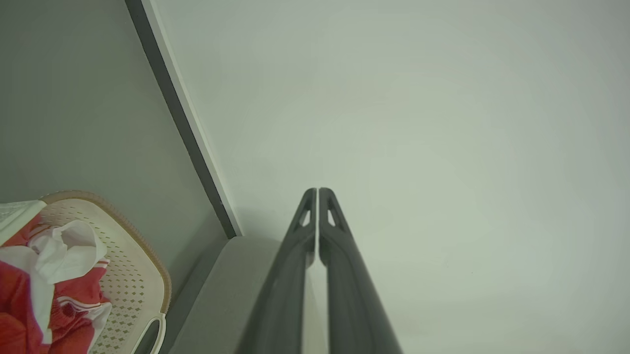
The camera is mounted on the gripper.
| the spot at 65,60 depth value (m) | 0.399 |
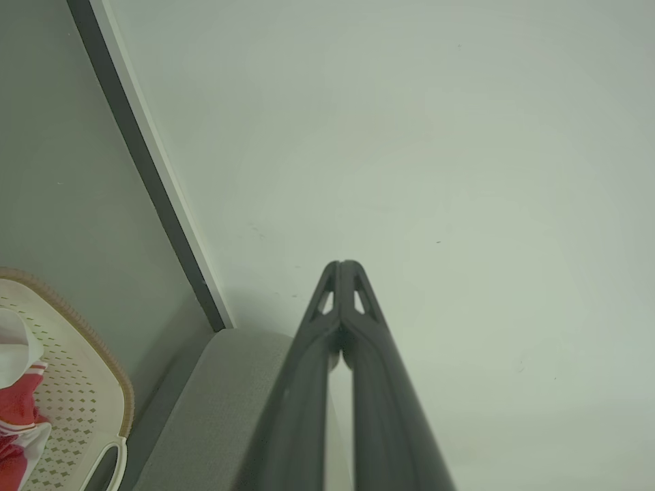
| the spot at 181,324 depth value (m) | 0.781 |
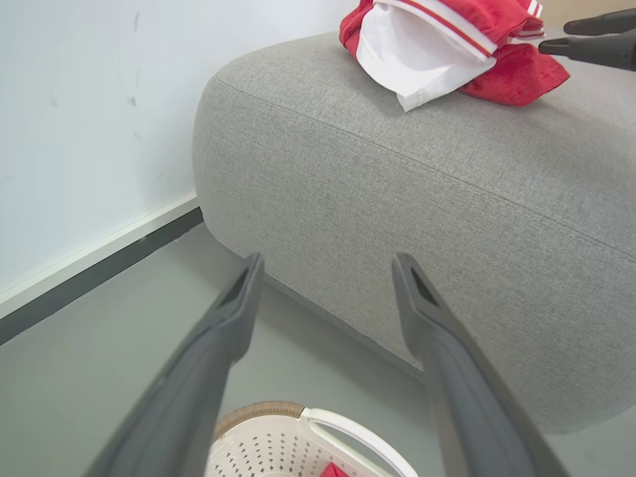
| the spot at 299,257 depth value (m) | 0.369 |
